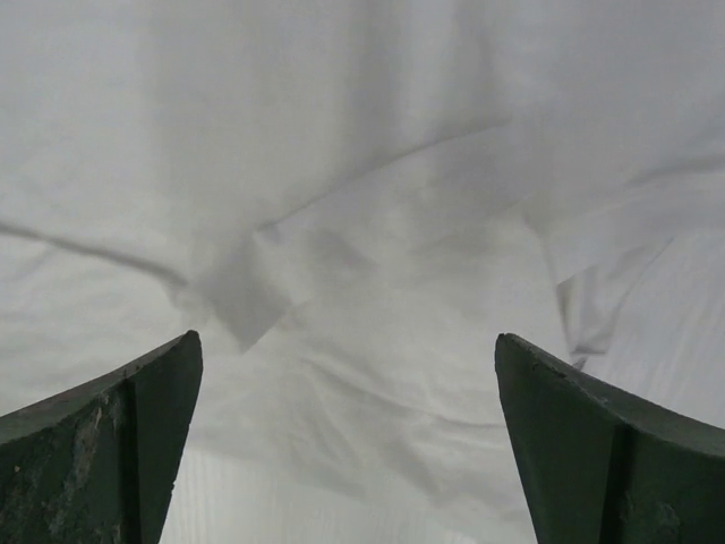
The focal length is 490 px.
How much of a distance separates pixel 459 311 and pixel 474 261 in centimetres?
2.6

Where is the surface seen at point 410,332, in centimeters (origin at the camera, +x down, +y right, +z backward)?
(3.0, 2.4, -24.4)

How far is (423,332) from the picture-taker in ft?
0.798

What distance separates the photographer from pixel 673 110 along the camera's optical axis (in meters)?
0.197

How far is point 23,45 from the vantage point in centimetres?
23.3

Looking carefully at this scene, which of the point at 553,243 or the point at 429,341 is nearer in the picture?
the point at 553,243

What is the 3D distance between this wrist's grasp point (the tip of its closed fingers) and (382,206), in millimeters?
95

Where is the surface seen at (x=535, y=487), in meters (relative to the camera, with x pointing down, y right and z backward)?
(0.052, 0.041, -0.116)

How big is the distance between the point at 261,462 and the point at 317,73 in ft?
0.703

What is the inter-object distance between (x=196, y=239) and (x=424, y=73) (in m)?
0.136

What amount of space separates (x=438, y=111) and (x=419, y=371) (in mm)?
126

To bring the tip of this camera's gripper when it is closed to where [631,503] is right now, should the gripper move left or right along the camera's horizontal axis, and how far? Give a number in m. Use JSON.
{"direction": "right", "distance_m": 0.047}

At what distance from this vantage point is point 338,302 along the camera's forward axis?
0.807 feet

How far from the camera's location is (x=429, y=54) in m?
0.205

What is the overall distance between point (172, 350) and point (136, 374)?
0.065ft

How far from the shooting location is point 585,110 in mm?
202

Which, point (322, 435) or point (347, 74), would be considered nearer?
point (347, 74)

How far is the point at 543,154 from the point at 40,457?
20.2cm

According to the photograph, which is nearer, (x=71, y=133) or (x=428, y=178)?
(x=428, y=178)

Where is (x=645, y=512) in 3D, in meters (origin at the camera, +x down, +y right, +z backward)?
(0.036, 0.043, -0.073)

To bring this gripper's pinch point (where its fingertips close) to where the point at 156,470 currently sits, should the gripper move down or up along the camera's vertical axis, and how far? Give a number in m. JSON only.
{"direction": "down", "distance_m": 0.025}

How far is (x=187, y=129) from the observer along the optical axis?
232 mm

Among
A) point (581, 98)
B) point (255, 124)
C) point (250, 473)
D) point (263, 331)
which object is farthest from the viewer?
point (250, 473)

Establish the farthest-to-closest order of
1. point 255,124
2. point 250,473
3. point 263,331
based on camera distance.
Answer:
point 250,473, point 263,331, point 255,124

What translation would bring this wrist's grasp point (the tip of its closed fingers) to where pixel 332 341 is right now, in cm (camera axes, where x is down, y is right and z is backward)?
(1.4, -1.1, -10.4)

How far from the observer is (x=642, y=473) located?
0.073m

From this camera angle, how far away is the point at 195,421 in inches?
11.14
